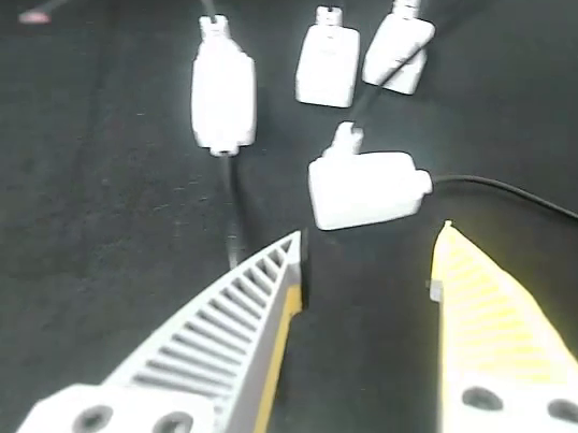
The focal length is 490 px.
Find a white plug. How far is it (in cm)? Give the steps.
Pixel: (328, 65)
Edge pixels: (322, 104), (334, 8)
Size in pixels = √((334 − 322)² + (104 − 8)²) = 97 px
Actual size ≈ 5.2 cm
Depth = focal length × actual size ÷ size in pixels = 490 × 5.2 ÷ 97 = 26.3 cm
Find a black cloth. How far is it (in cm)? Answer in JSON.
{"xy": [554, 97], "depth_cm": 29.0}
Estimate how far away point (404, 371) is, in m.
0.198
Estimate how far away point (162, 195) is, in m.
0.236
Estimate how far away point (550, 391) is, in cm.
7.4
